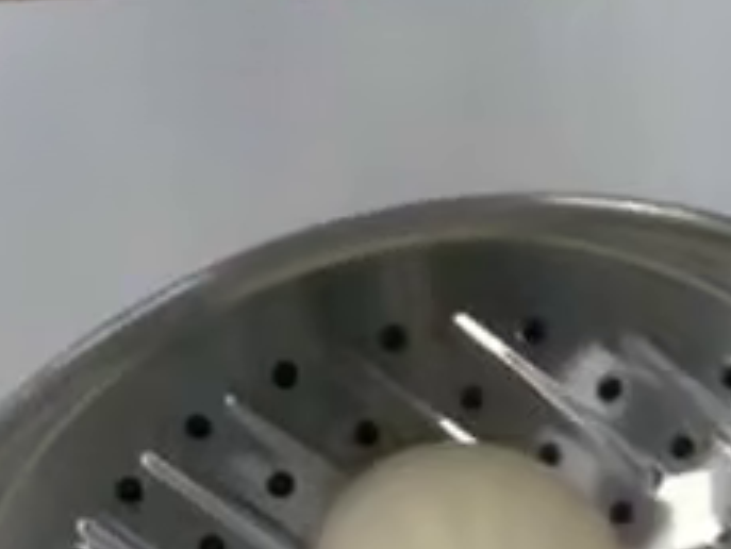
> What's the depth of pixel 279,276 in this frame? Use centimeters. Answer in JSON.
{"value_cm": 19.2}
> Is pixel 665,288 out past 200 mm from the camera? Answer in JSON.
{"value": true}
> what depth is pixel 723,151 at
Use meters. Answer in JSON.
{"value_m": 0.420}
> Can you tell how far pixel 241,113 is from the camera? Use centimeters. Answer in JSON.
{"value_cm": 40.8}
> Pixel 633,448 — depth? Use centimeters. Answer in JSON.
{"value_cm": 26.7}
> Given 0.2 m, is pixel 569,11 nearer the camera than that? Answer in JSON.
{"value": false}
